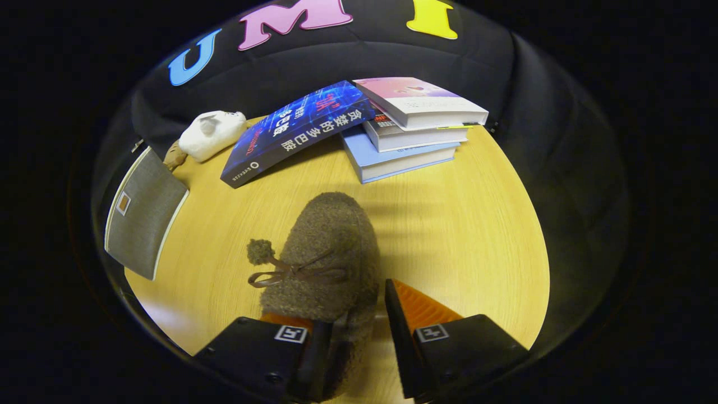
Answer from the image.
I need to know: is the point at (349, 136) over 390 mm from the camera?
No.
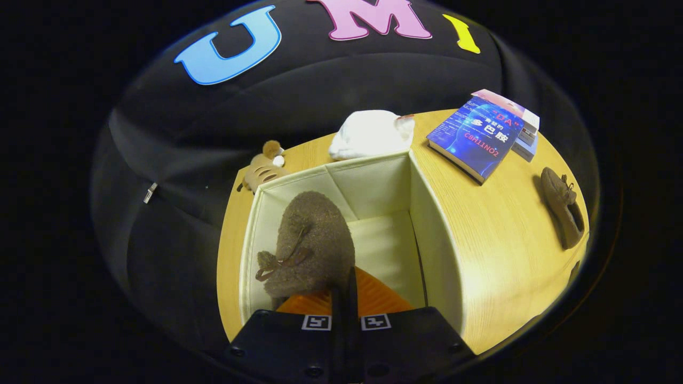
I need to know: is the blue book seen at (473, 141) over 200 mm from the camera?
Yes.
